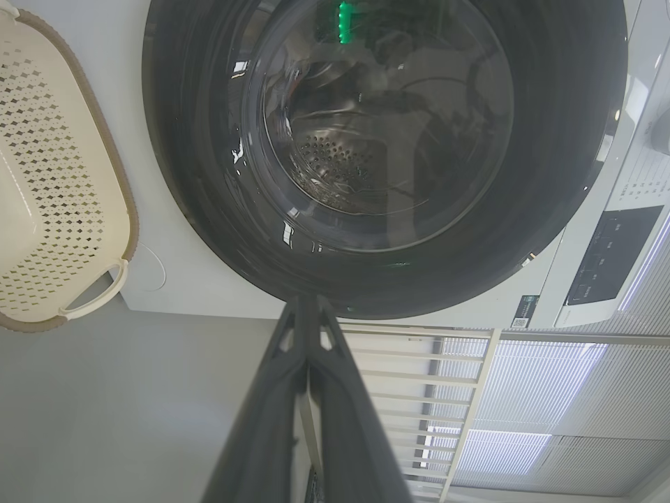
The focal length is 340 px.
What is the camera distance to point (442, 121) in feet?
1.202

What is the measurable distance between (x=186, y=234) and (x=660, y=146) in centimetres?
54.5

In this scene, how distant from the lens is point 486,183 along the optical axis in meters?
0.378

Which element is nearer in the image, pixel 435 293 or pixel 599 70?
pixel 599 70

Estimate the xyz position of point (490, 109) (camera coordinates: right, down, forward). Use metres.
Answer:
(0.155, -0.142, 0.345)

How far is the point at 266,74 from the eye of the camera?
353mm

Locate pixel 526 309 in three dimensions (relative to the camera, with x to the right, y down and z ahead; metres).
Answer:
(0.258, 0.078, 0.475)

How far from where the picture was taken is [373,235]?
44.1 cm

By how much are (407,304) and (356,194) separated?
5.96 inches

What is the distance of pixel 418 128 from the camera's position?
0.377 meters

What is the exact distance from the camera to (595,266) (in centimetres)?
43.1

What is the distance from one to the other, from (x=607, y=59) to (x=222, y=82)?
1.094 feet

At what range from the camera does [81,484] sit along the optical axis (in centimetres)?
48.9

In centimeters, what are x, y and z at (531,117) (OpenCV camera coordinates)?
(19.0, -12.9, 33.4)

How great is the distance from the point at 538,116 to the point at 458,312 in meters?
0.268

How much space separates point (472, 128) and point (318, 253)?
222mm

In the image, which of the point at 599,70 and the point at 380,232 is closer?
the point at 599,70

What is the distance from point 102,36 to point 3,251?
10.96 inches

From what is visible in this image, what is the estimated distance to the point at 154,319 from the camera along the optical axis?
2.195ft

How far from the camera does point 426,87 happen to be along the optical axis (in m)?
0.356

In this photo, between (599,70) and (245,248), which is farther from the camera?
(245,248)
